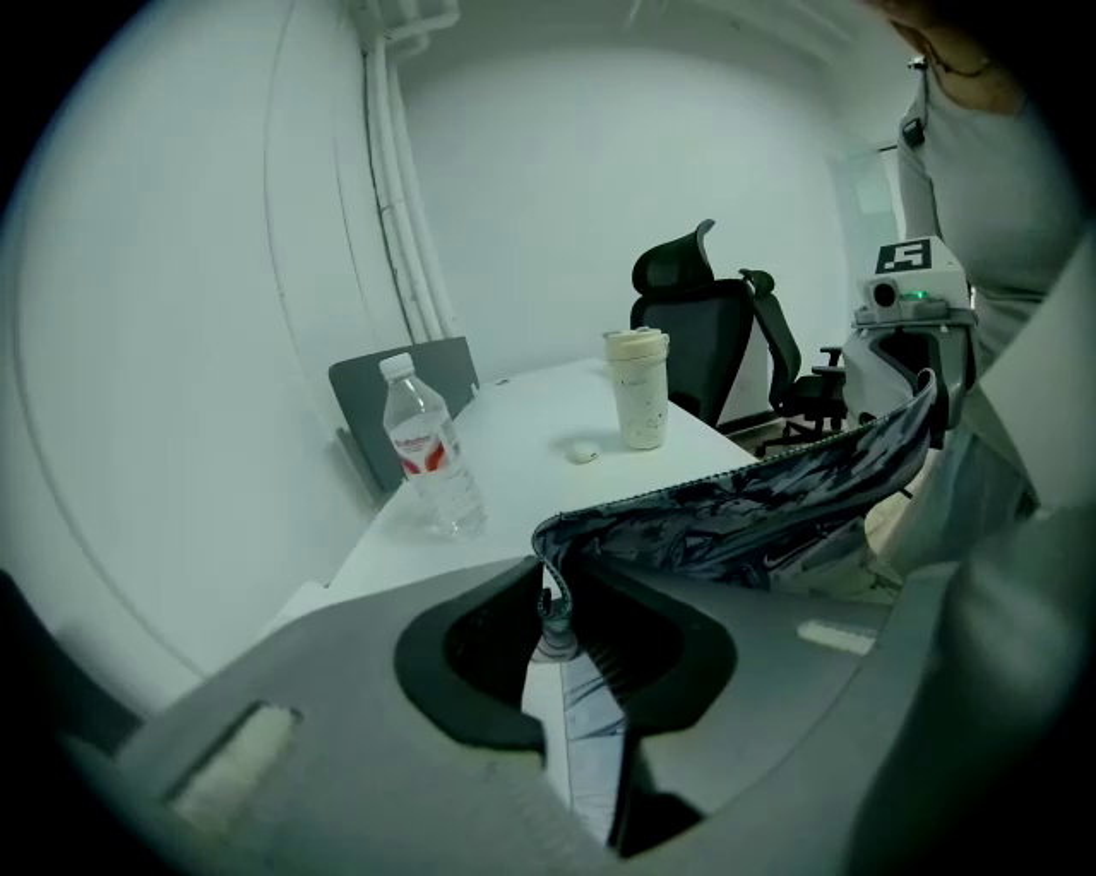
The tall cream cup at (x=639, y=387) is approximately 8.0 cm in width.
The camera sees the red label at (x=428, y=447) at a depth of 24.2 cm.
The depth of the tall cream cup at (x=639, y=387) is 35.2 cm.
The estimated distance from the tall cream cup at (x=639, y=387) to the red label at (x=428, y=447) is 28.0 cm.
